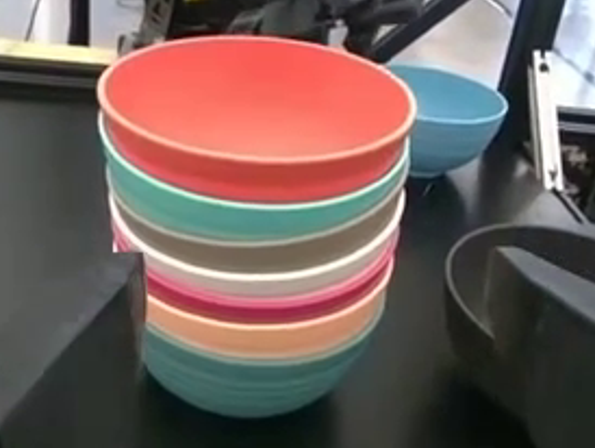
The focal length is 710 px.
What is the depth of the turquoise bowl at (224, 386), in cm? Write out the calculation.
Actual size ~ 10.3 cm
Opposite edges: (153, 375), (353, 364)
Size in the image = sqrt((353 - 153)**2 + (375 - 364)**2) = 200 px
Depth = focal length * actual size / size in the image = 710 * 10.3 / 200 = 36.6 cm
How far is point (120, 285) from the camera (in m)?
0.090
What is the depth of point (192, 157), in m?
0.279
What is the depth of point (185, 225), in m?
0.299
